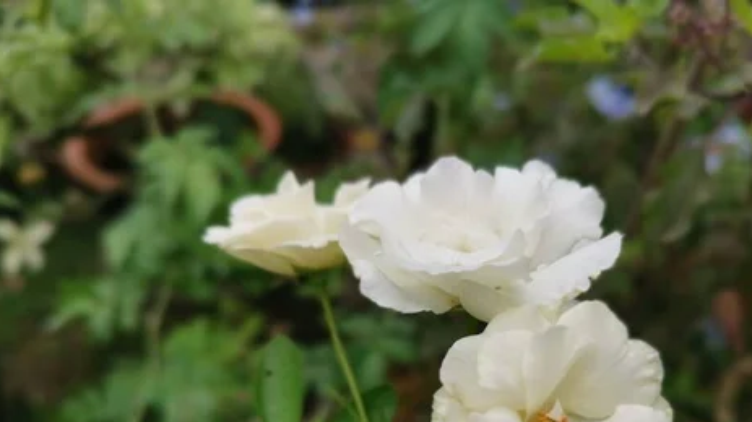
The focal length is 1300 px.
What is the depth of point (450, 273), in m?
0.311
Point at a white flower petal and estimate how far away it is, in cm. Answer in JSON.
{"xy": [608, 364], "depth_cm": 31.6}
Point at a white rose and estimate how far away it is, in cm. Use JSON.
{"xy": [476, 239], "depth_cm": 32.7}
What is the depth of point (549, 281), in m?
0.317
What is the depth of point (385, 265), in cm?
32.1
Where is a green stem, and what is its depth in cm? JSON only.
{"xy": [351, 390], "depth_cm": 36.5}
